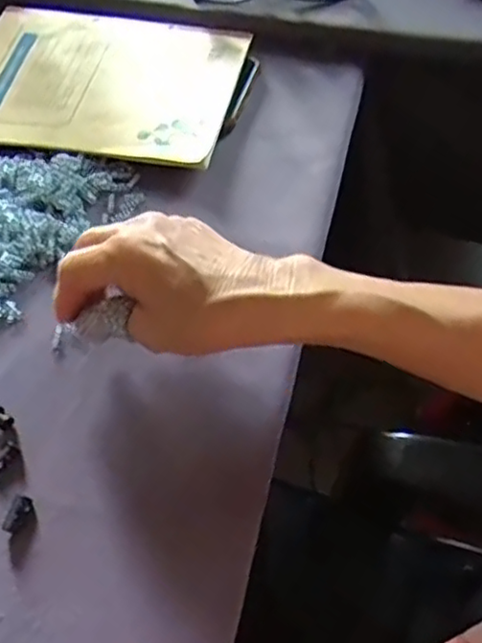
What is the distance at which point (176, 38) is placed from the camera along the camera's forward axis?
0.526 m

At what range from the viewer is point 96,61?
0.508 m

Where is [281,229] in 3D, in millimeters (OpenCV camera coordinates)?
(27, -61, 437)

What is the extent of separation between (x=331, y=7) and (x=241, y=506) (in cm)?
38.5

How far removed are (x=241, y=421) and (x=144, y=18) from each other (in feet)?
1.180

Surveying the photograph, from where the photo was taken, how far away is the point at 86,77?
501 mm

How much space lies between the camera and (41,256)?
1.376 ft

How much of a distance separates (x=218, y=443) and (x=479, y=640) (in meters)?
0.178

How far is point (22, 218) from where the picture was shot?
0.428 metres

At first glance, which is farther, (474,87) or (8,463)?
(474,87)

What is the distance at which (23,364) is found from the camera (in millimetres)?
384

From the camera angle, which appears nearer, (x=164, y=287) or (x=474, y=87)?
(x=164, y=287)

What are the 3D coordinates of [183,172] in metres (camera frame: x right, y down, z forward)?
(-0.039, -0.101, 0.447)

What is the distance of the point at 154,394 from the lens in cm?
36.5

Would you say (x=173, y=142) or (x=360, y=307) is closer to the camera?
(x=360, y=307)

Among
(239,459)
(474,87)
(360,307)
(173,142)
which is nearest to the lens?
(360,307)

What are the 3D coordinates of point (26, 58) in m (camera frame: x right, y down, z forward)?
(-0.167, -0.205, 0.511)

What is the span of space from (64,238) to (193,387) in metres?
0.139

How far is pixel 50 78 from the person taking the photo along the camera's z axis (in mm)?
499

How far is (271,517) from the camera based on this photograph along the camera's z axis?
0.500 meters

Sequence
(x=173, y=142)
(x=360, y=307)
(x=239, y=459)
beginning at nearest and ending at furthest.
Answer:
(x=360, y=307)
(x=239, y=459)
(x=173, y=142)

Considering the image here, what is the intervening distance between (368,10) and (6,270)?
341mm

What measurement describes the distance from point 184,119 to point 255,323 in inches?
8.61
